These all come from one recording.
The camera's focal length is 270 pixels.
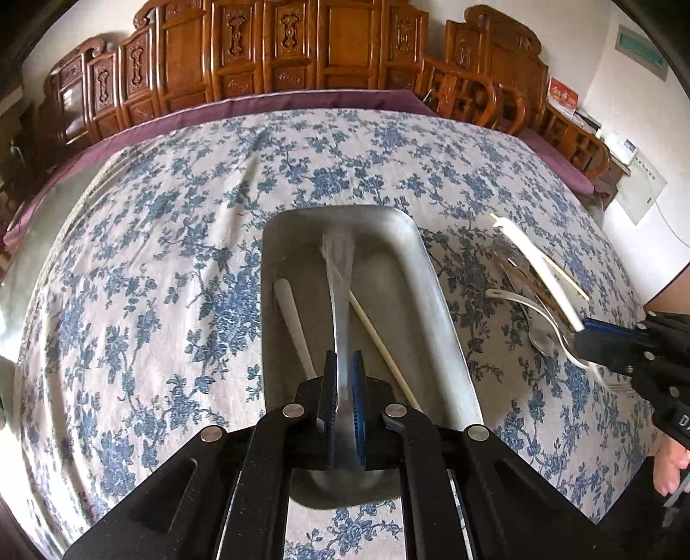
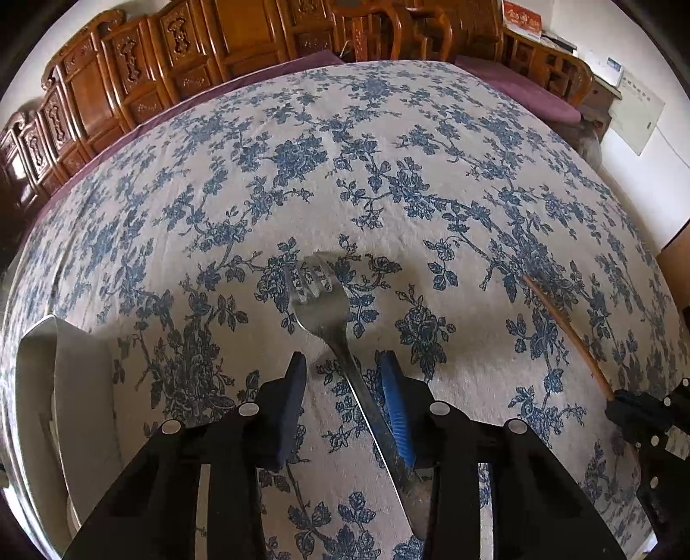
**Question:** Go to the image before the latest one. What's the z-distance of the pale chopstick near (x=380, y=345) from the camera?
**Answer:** 8.0 in

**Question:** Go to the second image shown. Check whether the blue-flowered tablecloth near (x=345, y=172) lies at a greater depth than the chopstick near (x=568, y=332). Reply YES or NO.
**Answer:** YES

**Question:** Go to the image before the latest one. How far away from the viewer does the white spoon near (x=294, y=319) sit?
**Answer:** 8.0 in

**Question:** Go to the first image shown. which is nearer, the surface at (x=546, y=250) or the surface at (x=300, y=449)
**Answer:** the surface at (x=300, y=449)

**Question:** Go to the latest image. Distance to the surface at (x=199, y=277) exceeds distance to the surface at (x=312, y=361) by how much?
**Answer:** 1.1 in

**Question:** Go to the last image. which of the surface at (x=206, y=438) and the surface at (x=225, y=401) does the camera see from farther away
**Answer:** the surface at (x=225, y=401)

